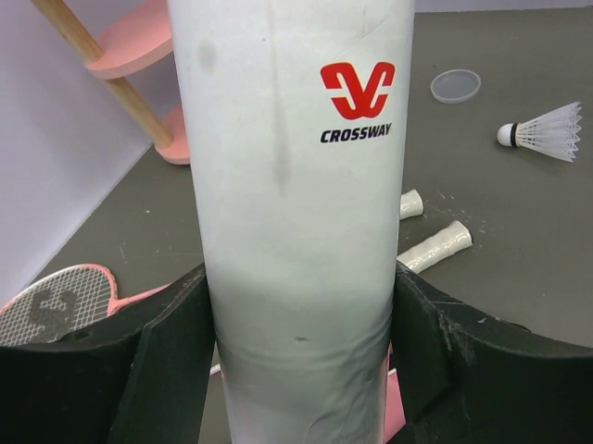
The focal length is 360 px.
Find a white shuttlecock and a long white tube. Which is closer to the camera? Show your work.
White shuttlecock: at (548, 134), depth ≈ 39.6 cm
Long white tube: at (295, 87), depth ≈ 7.7 cm
Depths: 7.7 < 39.6
Closer: long white tube
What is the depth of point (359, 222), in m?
0.093
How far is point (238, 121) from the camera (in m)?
0.081
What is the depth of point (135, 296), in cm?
47.9
